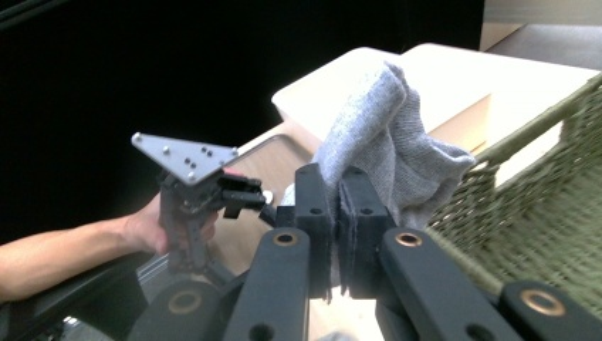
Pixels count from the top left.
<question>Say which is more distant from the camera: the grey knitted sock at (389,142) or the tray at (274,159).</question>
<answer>The tray.</answer>
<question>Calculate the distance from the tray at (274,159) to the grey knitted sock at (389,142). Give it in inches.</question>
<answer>16.2 in.</answer>
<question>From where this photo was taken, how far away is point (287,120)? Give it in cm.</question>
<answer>50.7 cm.</answer>
